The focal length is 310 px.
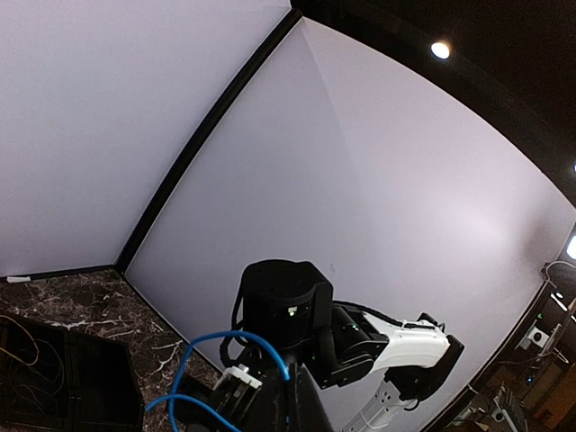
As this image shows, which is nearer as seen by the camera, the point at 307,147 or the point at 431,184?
the point at 431,184

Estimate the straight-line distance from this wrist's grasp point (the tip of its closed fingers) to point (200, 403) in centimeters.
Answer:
12.2

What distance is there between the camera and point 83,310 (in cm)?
58.7

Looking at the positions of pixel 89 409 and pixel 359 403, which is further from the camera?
pixel 359 403

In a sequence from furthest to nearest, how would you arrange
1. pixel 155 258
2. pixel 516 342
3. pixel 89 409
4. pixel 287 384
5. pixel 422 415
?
pixel 155 258 → pixel 422 415 → pixel 516 342 → pixel 89 409 → pixel 287 384

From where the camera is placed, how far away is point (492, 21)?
5.294 feet

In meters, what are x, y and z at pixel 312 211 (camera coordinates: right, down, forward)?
(0.080, -0.013, 0.764)

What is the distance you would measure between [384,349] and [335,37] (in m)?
0.800

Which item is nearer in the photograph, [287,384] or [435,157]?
[287,384]

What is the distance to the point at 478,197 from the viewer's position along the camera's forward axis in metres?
0.660

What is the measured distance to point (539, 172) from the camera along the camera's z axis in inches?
24.09

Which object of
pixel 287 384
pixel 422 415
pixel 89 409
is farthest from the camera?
pixel 422 415

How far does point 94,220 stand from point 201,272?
0.324 m

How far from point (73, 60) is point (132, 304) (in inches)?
23.80

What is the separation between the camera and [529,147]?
2.222 metres

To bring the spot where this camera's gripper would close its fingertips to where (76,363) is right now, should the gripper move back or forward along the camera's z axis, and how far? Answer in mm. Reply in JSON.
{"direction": "forward", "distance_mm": 288}

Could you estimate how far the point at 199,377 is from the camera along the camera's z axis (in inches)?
25.96

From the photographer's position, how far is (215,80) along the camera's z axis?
2.459 ft

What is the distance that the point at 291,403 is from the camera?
0.071 m

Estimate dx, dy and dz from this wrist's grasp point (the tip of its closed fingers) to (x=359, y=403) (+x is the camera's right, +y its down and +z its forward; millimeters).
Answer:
(212, 449, 620)

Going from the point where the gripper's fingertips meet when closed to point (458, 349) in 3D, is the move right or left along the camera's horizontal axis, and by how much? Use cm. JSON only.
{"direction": "right", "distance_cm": 26.3}

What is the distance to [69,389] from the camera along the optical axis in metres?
0.329

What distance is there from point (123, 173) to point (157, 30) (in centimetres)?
34.9

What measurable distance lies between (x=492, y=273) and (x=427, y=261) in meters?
0.185

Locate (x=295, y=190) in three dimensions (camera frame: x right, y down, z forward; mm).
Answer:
(39, -68, 776)

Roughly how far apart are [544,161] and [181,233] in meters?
3.207

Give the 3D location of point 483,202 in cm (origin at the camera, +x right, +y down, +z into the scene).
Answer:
(50.8, -3.6, 65.6)
